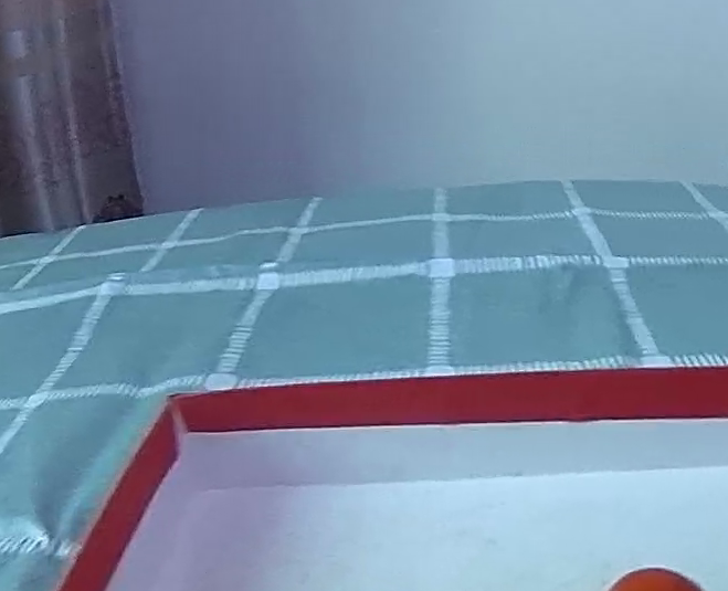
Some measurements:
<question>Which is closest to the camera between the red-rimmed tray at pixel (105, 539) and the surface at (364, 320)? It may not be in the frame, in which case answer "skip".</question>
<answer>The red-rimmed tray at pixel (105, 539)</answer>
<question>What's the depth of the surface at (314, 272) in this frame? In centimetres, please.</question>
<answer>About 43.9 centimeters</answer>
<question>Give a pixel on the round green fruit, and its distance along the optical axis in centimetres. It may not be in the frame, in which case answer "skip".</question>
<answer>skip</answer>
